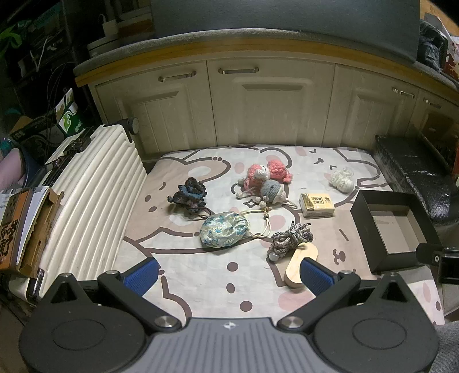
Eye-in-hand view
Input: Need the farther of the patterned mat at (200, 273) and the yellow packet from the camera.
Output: the yellow packet
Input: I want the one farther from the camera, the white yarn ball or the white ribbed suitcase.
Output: the white yarn ball
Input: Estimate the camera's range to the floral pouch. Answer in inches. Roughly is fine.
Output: about 17 inches
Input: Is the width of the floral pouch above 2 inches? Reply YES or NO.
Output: YES
